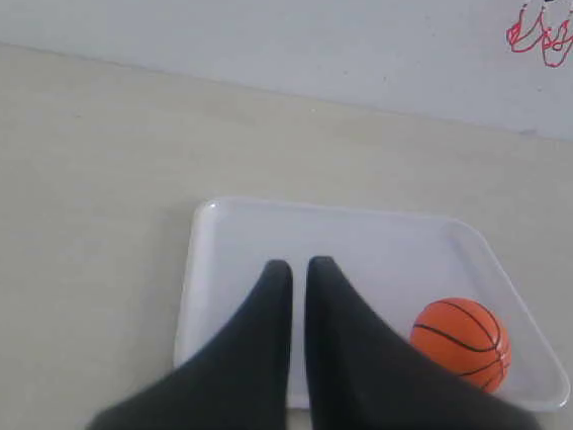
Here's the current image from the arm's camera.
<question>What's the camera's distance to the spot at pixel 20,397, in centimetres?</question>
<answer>27.7 cm</answer>
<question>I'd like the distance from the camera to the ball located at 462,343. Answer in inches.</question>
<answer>11.4 in</answer>
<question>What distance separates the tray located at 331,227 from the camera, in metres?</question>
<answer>0.442 m</answer>
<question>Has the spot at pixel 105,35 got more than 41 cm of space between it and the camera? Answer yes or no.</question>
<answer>Yes</answer>
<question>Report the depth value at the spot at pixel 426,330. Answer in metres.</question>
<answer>0.307 m</answer>
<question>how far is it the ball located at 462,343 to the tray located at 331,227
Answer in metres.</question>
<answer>0.174 m</answer>
